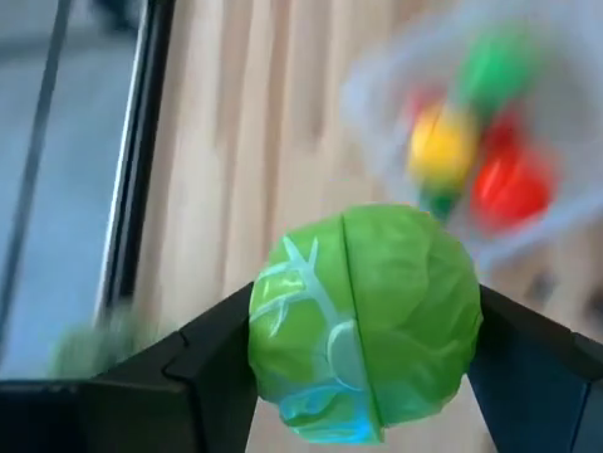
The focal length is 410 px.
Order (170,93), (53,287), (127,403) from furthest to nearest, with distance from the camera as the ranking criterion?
(53,287), (170,93), (127,403)

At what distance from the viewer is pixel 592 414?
55 mm

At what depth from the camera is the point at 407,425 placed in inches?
11.86

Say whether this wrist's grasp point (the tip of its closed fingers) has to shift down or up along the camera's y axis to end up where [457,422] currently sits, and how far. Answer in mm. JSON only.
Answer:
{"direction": "down", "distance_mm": 124}

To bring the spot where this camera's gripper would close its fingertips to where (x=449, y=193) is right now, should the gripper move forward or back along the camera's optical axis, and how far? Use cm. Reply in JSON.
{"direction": "forward", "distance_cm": 19.7}

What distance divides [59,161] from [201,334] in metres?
2.014

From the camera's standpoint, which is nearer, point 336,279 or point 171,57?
point 336,279

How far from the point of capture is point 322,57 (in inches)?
15.44

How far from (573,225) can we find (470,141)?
0.099 meters

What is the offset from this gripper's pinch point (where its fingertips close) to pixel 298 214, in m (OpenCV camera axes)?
(-0.021, -0.031, 0.259)

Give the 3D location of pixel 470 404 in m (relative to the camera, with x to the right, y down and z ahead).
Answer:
(0.125, 0.131, 0.289)

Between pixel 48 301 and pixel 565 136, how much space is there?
6.013 ft

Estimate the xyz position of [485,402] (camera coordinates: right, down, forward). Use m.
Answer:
(0.040, 0.038, 0.085)

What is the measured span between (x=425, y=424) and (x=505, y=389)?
0.254 metres

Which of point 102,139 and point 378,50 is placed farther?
point 102,139

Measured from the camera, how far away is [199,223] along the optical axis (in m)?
0.403

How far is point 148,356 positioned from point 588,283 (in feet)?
1.026

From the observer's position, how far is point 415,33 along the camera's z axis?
36.3 centimetres

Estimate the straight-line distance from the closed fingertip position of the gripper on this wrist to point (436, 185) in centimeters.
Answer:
22.0

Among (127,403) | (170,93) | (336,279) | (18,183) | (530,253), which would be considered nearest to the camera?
(127,403)

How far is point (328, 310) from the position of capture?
76mm

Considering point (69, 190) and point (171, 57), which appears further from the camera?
point (69, 190)

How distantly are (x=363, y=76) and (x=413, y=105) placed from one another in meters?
0.057

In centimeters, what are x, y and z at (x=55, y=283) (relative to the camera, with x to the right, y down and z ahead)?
(-95.6, 22.4, 165.2)

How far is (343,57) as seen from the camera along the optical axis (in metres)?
0.384

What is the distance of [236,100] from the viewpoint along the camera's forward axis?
0.417 meters

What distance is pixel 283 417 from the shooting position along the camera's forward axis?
0.272 ft
